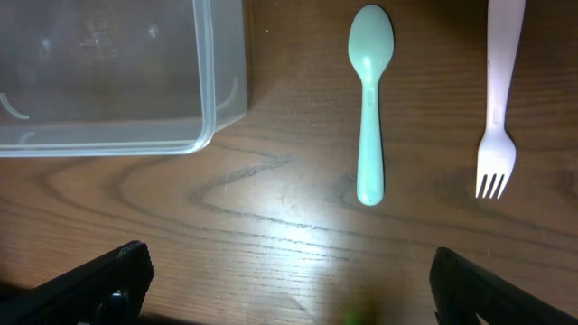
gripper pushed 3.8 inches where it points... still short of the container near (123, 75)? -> yes
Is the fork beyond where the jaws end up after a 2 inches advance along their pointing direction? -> yes
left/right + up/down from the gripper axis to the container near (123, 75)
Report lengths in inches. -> 6.2 inches to the left and 1.2 inches up
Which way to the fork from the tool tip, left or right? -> right
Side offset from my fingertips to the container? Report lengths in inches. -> 6.2 inches to the left
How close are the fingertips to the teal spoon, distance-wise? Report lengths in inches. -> 7.5 inches
